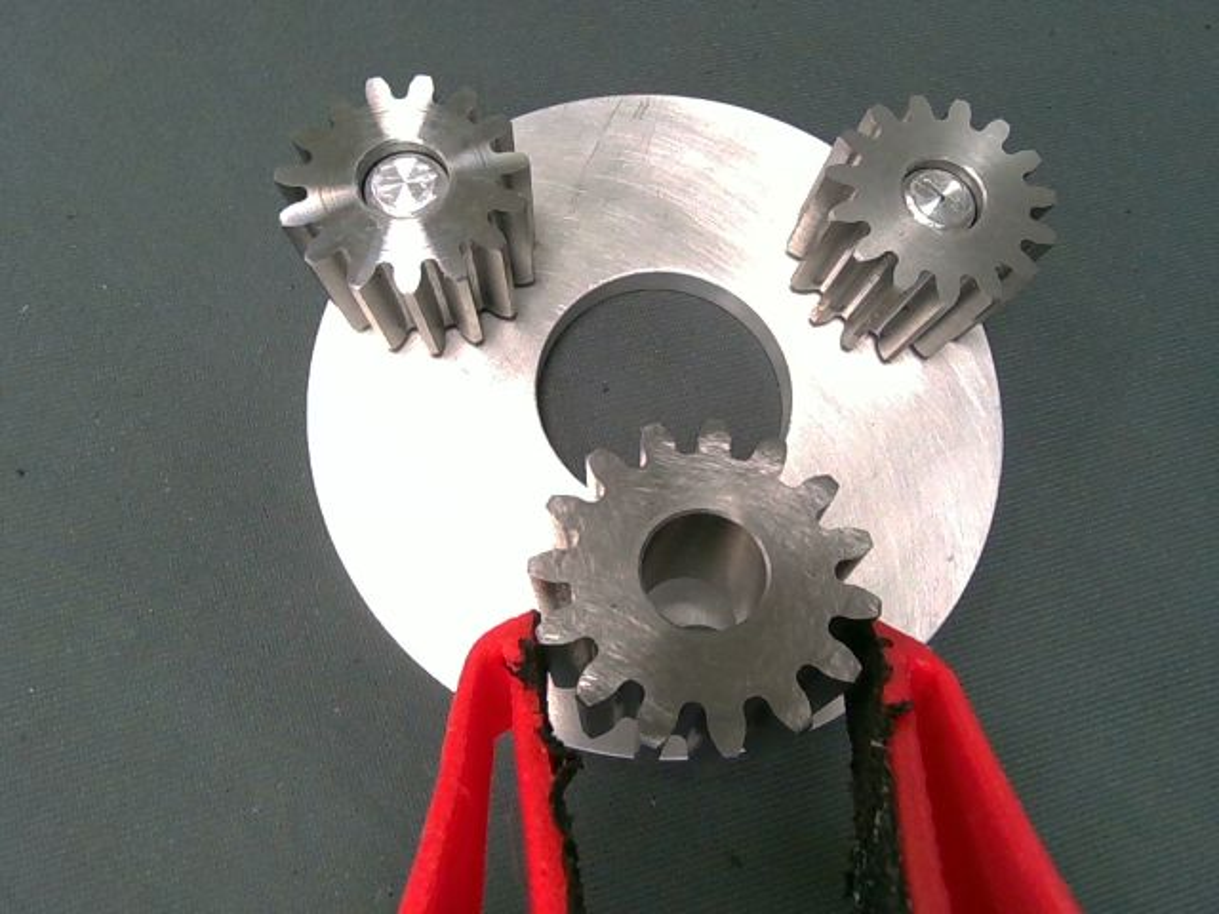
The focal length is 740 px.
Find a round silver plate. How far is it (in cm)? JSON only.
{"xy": [439, 494], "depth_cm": 14.9}
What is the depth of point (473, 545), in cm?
14.7
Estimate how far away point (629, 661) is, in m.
0.08
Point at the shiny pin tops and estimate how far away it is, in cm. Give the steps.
Pixel: (404, 185)
Edge pixels: (378, 210), (430, 159)
Size in the image = sqrt((430 - 378)**2 + (210 - 159)**2) = 73 px
True size ~ 1.4 cm
Distance = focal length * true size / size in the image = 740 * 1.4 / 73 = 14.2 cm
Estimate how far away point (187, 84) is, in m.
0.18
